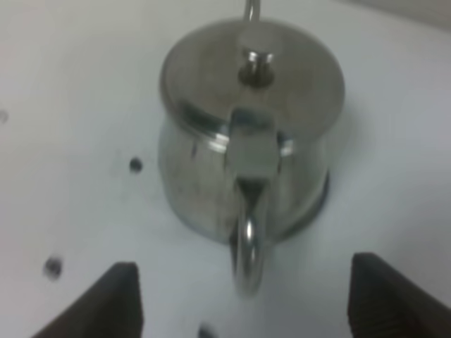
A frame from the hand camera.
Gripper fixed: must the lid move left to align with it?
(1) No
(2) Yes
2
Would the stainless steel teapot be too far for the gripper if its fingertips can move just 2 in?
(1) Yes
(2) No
1
